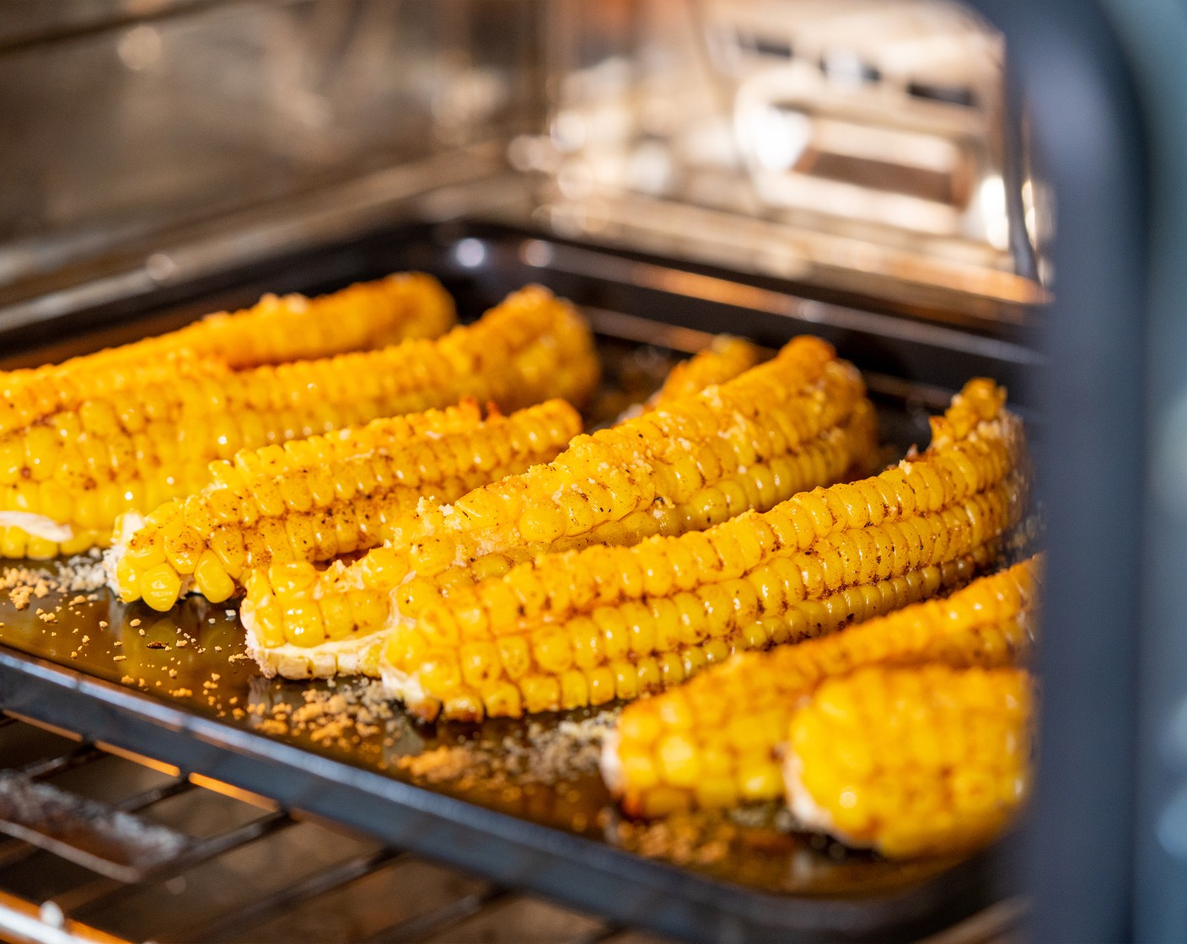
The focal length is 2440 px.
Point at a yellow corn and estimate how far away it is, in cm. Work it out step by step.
Position in the image: (713, 581)
Endpoints: (390, 690), (1022, 481)
Apparent size = sqrt((1022 - 390)^2 + (690 - 481)^2) = 666 px
Physical size ≈ 13.0 cm
Depth = focal length * physical size / apparent size = 2440 * 13.0 / 666 = 47.6 cm
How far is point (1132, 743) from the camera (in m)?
0.36
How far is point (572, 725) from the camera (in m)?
0.46
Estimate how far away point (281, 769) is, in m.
0.45
